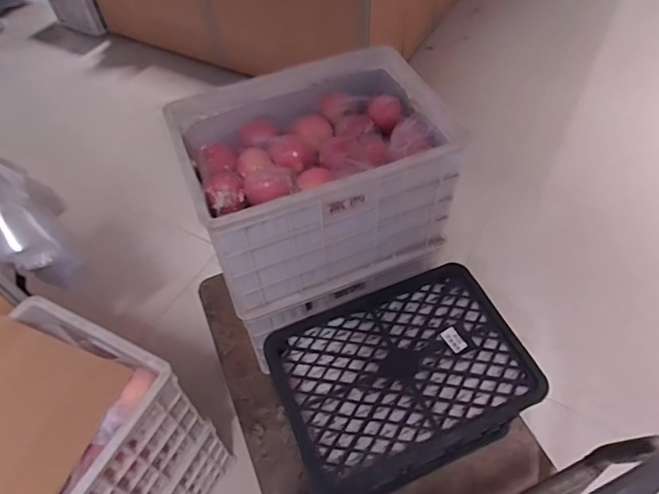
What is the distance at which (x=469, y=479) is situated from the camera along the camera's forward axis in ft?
3.590

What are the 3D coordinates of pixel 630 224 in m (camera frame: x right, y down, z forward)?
(1.133, -0.085, 1.782)

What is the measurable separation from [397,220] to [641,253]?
128.1 centimetres

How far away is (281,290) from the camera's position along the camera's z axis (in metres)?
1.006

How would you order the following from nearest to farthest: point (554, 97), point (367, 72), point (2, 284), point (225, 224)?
point (225, 224), point (2, 284), point (367, 72), point (554, 97)

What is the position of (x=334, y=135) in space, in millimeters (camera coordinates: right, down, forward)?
(10, -239, 1023)

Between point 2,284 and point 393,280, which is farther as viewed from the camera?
point 393,280

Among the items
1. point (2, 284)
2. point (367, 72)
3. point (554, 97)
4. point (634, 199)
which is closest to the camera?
point (2, 284)

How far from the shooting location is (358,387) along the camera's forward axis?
3.134 ft

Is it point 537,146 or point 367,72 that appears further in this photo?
point 537,146

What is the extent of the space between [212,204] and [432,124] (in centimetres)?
45.6

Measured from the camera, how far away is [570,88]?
2.066m

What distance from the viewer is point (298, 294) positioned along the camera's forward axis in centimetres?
103.6

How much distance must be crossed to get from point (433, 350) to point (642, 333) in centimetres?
110.9

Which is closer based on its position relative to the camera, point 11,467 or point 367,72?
point 11,467

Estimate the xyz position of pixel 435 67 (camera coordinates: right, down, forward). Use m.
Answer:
(0.495, -0.841, 2.225)

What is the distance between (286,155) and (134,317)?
1.000 meters

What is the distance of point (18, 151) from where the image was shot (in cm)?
155.1

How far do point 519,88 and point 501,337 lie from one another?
1412mm

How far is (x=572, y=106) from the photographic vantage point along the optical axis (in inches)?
79.29

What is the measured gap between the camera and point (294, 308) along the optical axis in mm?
1095

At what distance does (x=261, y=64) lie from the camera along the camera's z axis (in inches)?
98.24

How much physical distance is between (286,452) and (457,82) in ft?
5.460
